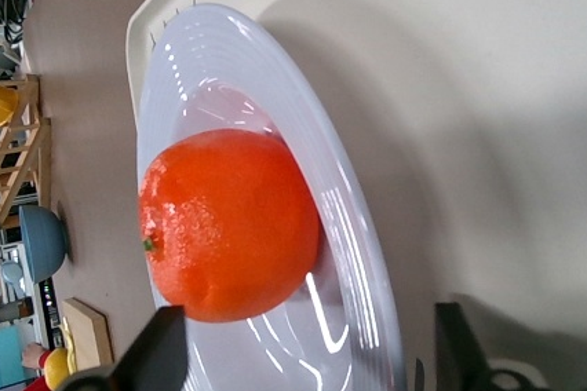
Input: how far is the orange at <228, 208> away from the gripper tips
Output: 1.8 in.
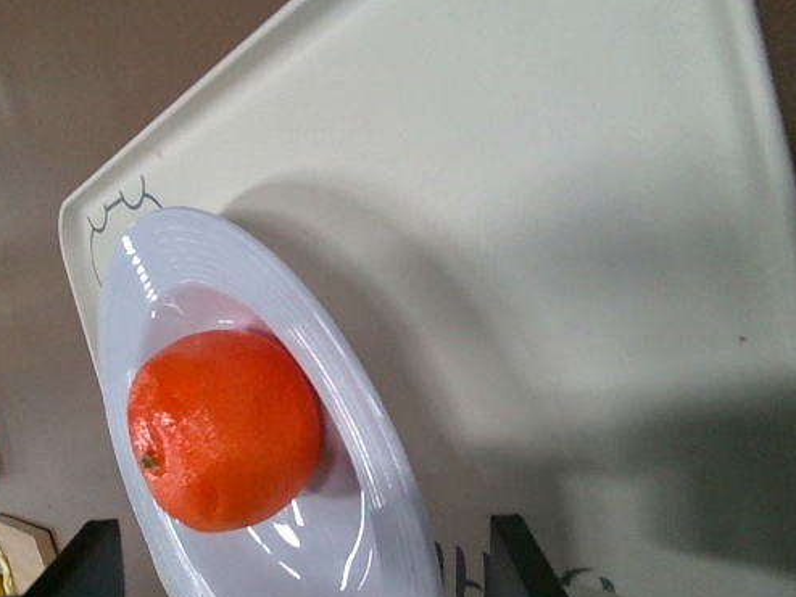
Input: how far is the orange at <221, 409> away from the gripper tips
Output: 2.1 in.
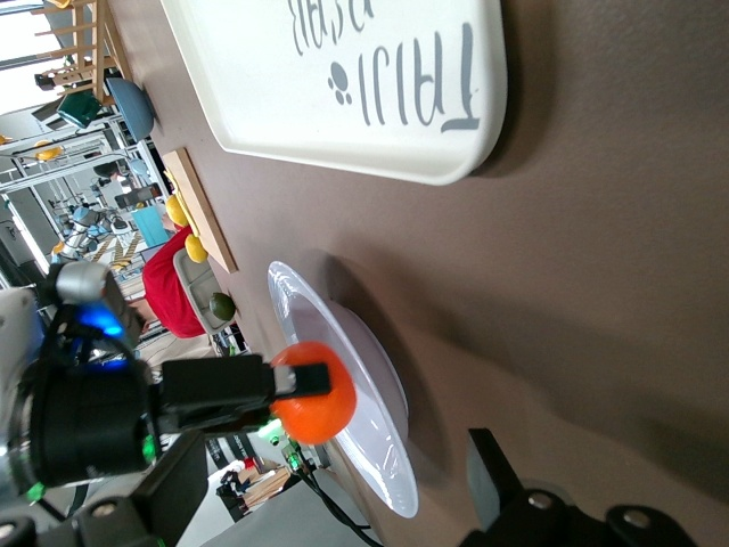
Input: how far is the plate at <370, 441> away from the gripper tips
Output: 9.2 in.
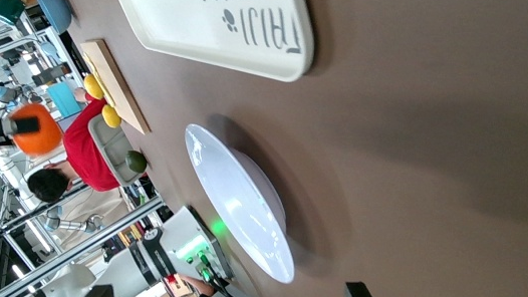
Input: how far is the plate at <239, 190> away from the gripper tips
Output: 13.5 in.
